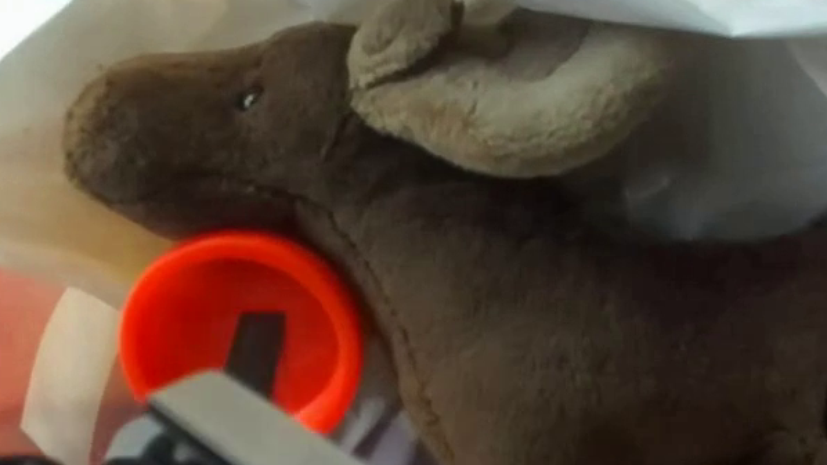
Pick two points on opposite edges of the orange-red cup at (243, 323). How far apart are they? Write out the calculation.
Real size: about 5.0 cm
Edges: (125, 302), (364, 345)
Size in pixels = sqrt((364 - 125)^2 + (345 - 302)^2) = 243 px
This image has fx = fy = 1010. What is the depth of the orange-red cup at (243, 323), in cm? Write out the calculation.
Depth = focal length * real size / size in pixels = 1010 * 5.0 / 243 = 20.8 cm
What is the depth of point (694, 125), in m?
0.201
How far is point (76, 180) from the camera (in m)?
0.201
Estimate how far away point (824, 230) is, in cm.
20.2
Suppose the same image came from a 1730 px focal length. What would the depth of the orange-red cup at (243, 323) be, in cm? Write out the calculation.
Depth = focal length * real size / size in pixels = 1730 * 5.0 / 243 = 35.6 cm
